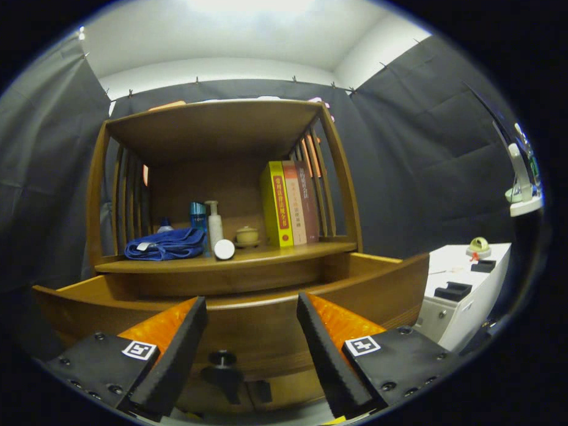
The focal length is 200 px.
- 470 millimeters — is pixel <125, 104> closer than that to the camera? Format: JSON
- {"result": false}
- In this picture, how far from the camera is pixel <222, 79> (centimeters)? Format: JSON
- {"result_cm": 124}
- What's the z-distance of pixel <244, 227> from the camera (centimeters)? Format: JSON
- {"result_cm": 64}
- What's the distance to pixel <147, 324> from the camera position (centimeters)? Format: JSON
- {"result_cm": 8}
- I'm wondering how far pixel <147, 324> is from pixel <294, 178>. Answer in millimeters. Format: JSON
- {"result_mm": 556}
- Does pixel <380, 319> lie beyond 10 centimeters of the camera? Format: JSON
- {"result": true}
